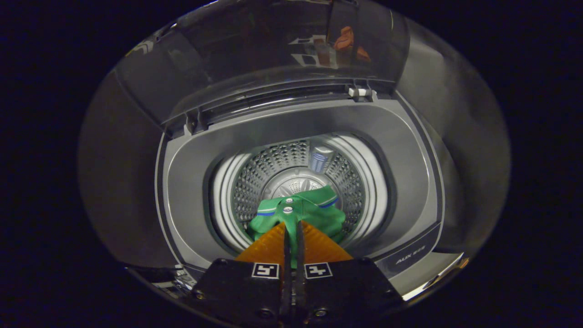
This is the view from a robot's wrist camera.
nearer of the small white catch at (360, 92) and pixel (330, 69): pixel (330, 69)
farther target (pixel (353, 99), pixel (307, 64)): pixel (353, 99)
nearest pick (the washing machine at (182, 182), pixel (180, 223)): pixel (180, 223)
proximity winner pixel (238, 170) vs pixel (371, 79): pixel (371, 79)
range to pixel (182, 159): 14.9 centimeters
